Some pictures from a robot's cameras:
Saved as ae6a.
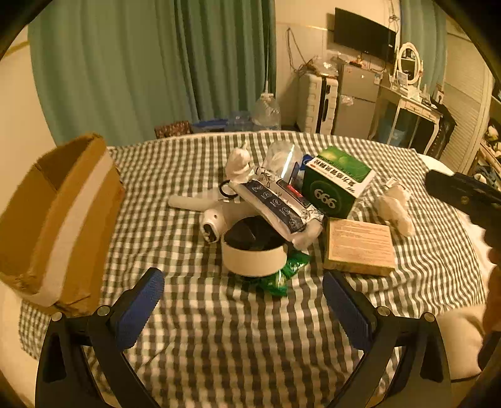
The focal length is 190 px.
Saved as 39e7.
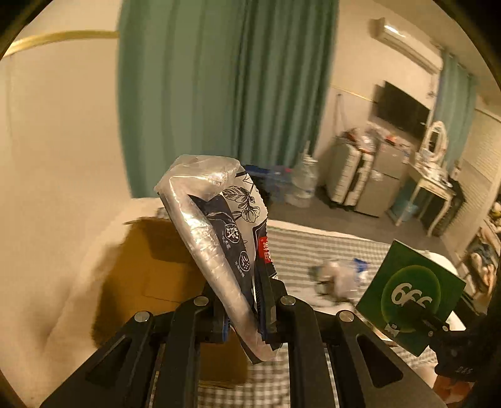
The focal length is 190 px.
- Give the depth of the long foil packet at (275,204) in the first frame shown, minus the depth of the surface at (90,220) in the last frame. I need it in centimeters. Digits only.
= -17.0
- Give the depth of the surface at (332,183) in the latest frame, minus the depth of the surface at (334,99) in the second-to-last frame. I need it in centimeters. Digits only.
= 47.3
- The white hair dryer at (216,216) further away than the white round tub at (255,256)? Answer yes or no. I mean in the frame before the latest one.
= Yes
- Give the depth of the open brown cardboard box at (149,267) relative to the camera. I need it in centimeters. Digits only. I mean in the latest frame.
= 39.0
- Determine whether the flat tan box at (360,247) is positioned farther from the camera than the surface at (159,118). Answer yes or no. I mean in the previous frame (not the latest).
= No
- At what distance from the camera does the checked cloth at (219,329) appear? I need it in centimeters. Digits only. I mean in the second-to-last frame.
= 18.6
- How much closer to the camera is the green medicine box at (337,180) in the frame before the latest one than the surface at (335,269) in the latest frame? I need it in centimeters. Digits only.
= 19.6
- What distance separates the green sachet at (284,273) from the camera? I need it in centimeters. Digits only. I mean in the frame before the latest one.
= 21.1
